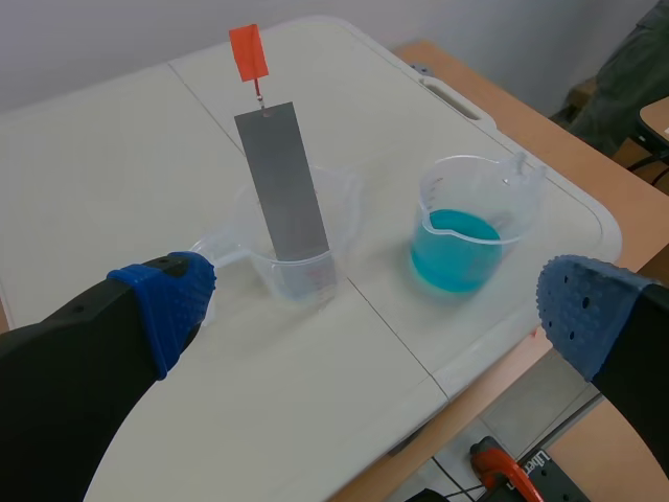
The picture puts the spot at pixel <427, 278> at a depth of 16.1 inches.
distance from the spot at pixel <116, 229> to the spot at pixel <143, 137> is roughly 7.2 inches
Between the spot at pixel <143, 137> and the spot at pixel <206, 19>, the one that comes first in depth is the spot at pixel <143, 137>.
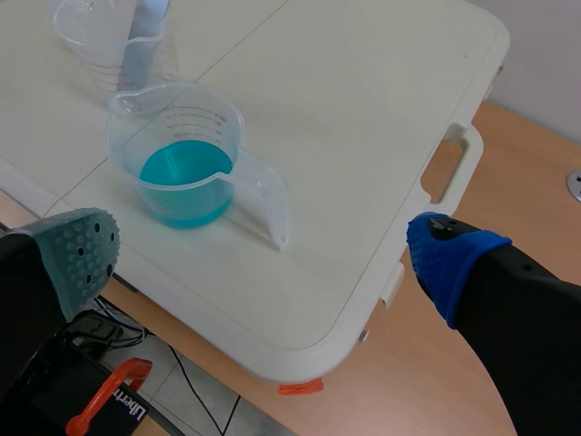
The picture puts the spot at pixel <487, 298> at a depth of 3.2 inches.
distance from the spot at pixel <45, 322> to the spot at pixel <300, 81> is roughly 14.6 inches
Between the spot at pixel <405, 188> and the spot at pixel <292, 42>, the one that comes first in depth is the spot at pixel <405, 188>.
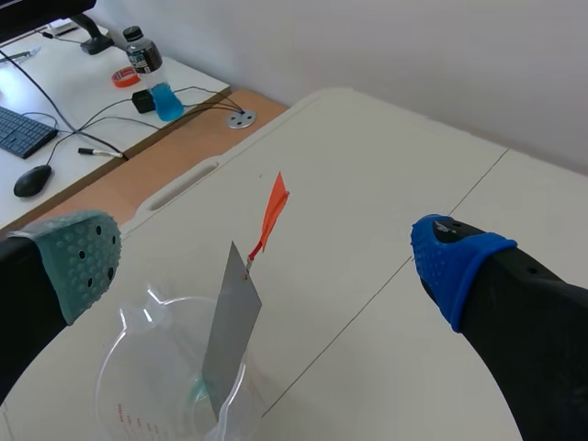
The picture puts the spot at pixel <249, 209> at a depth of 16.0 inches.
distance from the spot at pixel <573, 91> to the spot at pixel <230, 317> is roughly 19.6 inches
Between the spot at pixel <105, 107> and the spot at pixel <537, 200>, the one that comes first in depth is the spot at pixel <537, 200>.
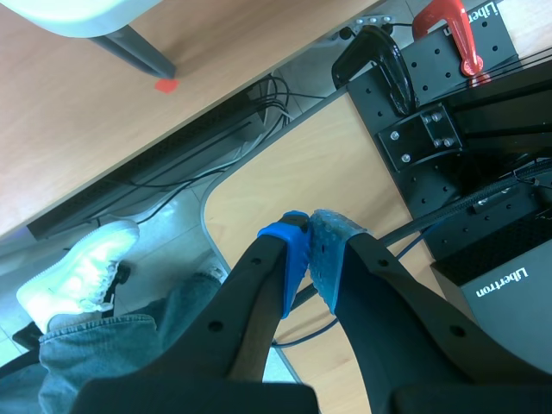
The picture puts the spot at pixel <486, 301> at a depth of 14.8 inches.
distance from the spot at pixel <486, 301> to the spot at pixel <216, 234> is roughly 12.8 inches
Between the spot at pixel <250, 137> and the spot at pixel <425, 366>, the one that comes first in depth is the spot at pixel <425, 366>.
